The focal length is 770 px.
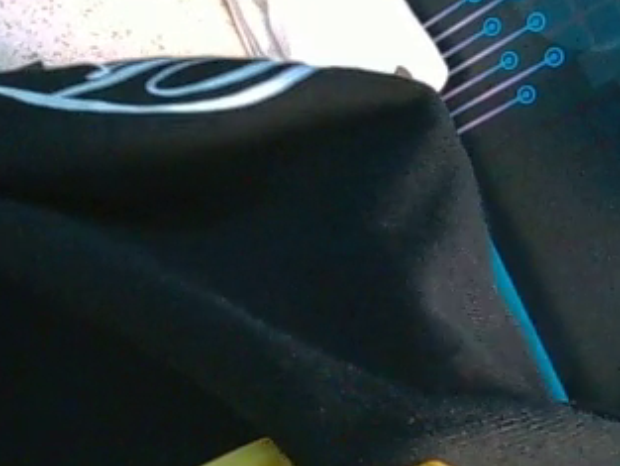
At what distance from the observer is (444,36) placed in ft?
2.473

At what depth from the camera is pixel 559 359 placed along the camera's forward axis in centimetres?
74.8

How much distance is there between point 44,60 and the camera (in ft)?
1.388

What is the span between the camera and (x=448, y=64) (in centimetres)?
75.6

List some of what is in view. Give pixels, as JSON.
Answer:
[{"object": "t-shirt", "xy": [177, 292]}]

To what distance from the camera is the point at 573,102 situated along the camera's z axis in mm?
696

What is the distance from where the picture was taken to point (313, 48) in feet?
1.841

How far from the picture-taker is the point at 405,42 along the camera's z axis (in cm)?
67.4

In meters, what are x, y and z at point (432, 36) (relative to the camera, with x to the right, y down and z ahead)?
(0.123, -0.196, 0.760)

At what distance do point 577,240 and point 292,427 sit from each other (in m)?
0.684

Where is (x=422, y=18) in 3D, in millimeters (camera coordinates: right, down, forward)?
(113, -215, 762)

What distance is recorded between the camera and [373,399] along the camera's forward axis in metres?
0.083

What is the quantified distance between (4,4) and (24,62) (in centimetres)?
3.6
